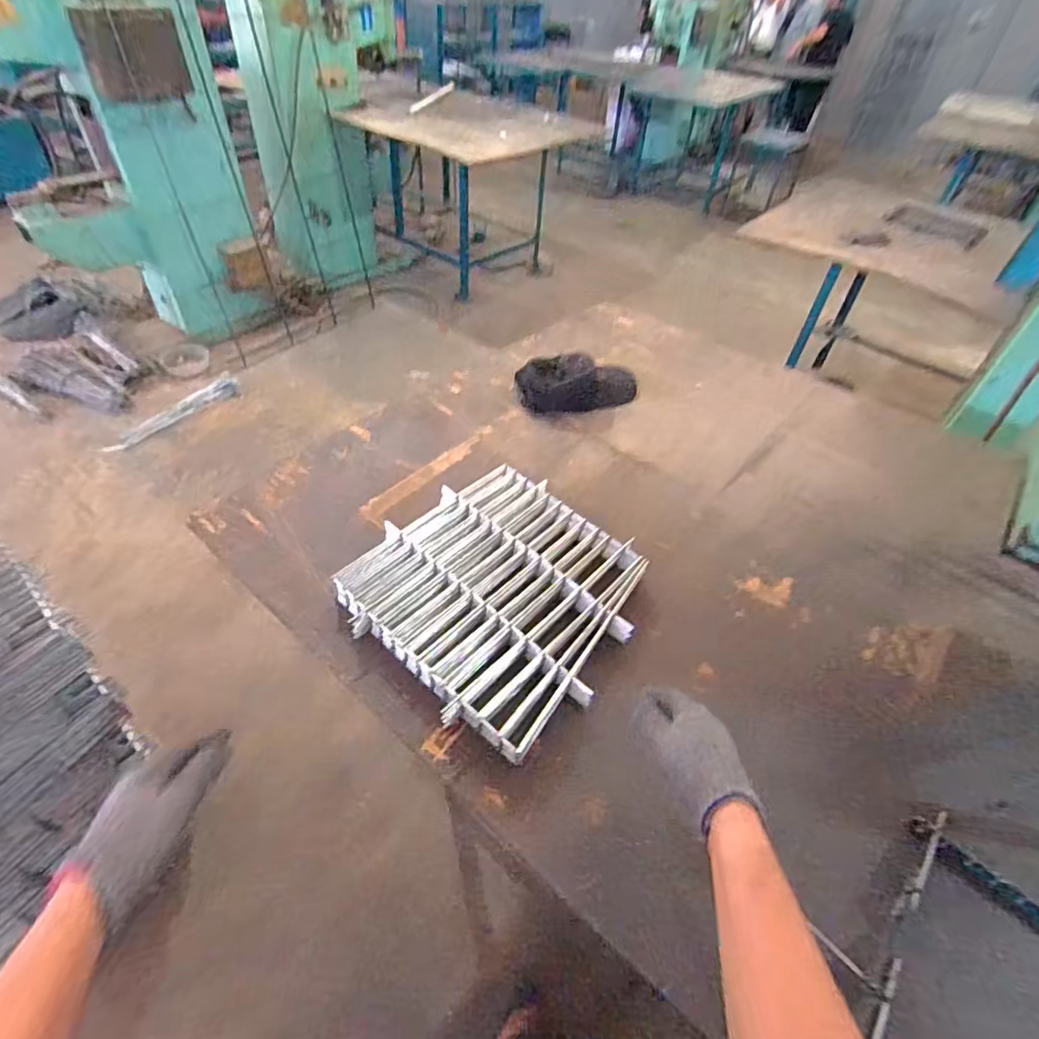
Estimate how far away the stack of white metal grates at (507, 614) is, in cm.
80.8
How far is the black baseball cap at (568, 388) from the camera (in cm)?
118.7
